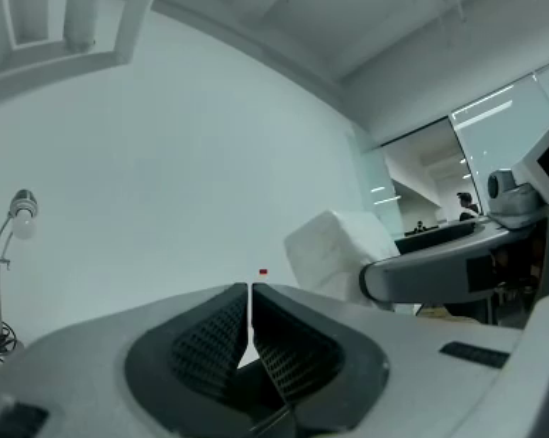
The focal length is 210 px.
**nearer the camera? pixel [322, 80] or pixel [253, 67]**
It looks like pixel [253, 67] is nearer.

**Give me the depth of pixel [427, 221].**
6.73 m or so.

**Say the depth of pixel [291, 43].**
2.11 m, roughly.

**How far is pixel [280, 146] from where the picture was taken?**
The depth is 1.27 m.

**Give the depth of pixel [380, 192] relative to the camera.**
2.20 m or so.

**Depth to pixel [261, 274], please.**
I'd say 0.85 m.

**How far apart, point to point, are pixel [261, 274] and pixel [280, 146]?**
Just about 0.79 m.

